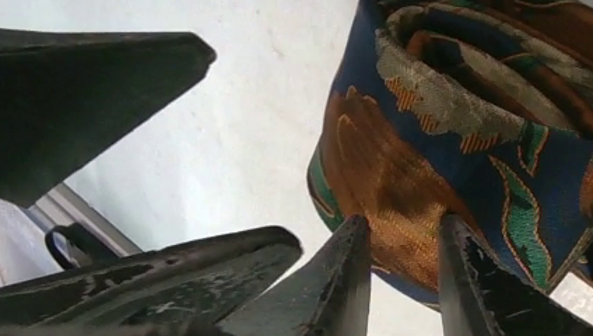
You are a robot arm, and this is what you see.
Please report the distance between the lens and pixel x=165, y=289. Looks like 13.0cm.
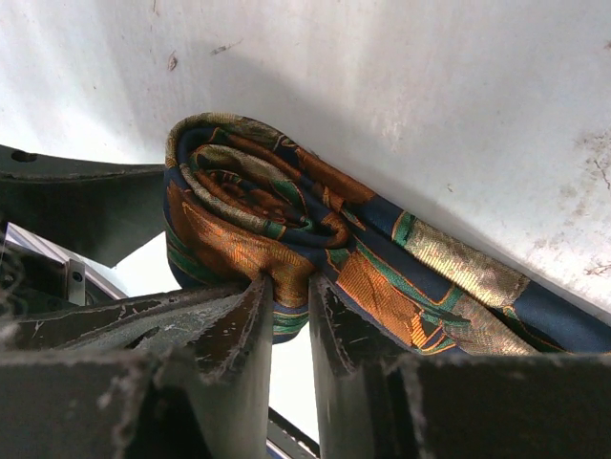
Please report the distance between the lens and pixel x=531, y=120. Looks like 10.1cm.
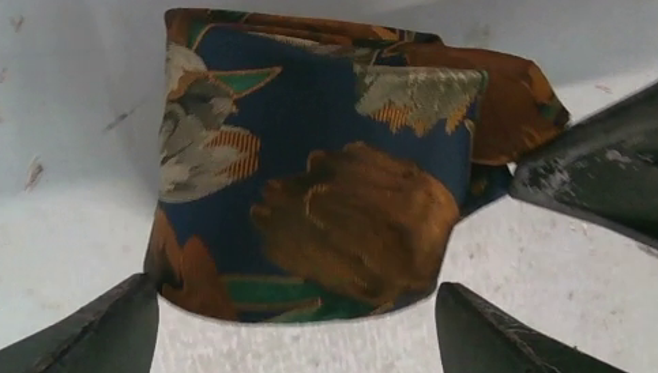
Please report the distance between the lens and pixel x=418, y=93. Looks like 13.9cm.
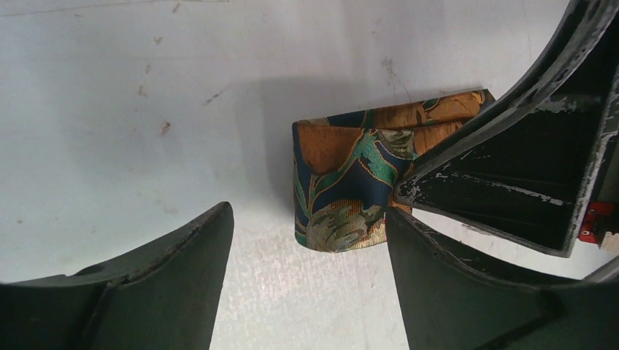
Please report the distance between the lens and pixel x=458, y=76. Looks like 25.1cm.
